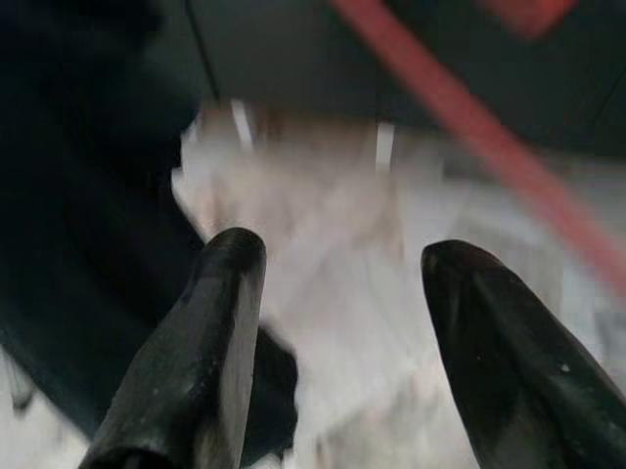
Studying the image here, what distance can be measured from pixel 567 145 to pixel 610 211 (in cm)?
27.7

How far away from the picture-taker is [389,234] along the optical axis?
37.03 inches

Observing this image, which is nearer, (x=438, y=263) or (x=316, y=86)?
(x=438, y=263)

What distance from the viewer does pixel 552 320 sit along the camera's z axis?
64 mm

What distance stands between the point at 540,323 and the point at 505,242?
3.029ft

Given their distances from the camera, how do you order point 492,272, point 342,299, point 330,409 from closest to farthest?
point 492,272 < point 330,409 < point 342,299

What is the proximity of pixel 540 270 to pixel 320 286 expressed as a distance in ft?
1.58

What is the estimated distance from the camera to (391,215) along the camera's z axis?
3.194 feet

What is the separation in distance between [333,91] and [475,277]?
2.707 ft

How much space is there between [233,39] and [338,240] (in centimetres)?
49.3

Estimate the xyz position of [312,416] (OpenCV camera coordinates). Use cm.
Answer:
(-0.8, 33.3, 73.0)

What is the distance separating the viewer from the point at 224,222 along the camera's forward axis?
3.317ft

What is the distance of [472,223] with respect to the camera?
935 mm

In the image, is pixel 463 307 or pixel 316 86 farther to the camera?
pixel 316 86

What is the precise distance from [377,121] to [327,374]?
53.5 centimetres

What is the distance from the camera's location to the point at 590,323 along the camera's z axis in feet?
2.62

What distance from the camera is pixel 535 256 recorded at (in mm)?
876

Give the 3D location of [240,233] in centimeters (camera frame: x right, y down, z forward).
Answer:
(-1.9, -0.1, 9.7)

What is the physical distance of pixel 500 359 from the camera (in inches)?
2.47

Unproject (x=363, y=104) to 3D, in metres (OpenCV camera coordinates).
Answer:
(0.098, -0.279, 0.837)

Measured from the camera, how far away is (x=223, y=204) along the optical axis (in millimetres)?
1045

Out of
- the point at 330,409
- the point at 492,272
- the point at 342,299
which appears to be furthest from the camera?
the point at 342,299

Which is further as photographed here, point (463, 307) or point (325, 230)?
point (325, 230)
